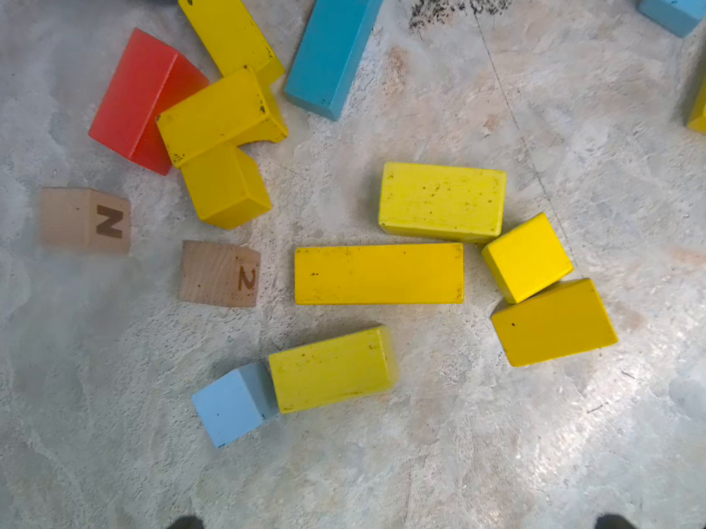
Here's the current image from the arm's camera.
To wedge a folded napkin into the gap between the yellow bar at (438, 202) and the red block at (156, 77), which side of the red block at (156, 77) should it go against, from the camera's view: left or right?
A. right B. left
A
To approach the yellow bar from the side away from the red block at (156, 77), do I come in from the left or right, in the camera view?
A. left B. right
B
